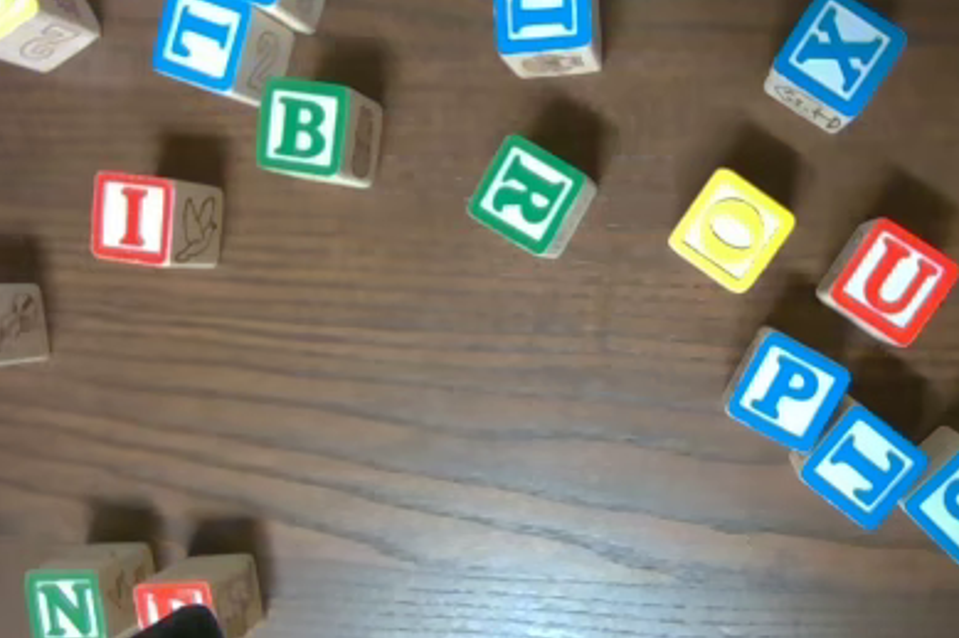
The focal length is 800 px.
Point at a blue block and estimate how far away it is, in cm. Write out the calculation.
Location: (844, 45)
Edges: (812, 94), (868, 10)
Size in the image = √((868 − 812)² + (94 − 10)²) = 101 px
Physical size ≈ 3.0 cm
Depth = focal length × physical size / size in the image = 800 × 3.0 / 101 = 23.8 cm
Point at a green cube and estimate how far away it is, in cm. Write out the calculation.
Location: (531, 200)
Edges: (508, 240), (556, 157)
Size in the image = √((556 − 508)² + (240 − 157)²) = 96 px
Physical size ≈ 3.1 cm
Depth = focal length × physical size / size in the image = 800 × 3.1 / 96 = 25.8 cm
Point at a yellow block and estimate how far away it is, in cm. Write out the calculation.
Location: (735, 227)
Edges: (702, 272), (761, 190)
Size in the image = √((761 − 702)² + (272 − 190)²) = 101 px
Physical size ≈ 3.1 cm
Depth = focal length × physical size / size in the image = 800 × 3.1 / 101 = 24.6 cm
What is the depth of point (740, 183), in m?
0.249
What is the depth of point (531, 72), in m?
0.276
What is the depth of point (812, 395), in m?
0.252
